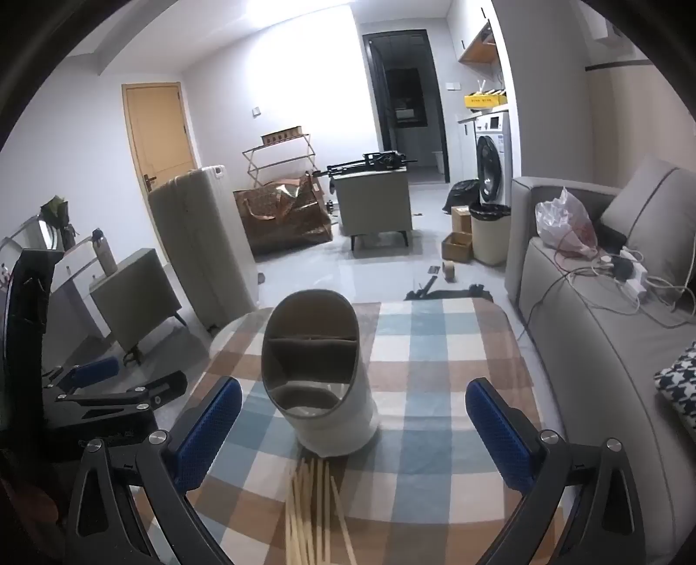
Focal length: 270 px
The distance from the camera to point [227, 402] is 4 inches.
The distance from the camera to point [306, 149] is 87 inches.
The distance from the camera to point [319, 97] is 80 inches.
The distance from the camera to point [533, 116] is 35 inches.
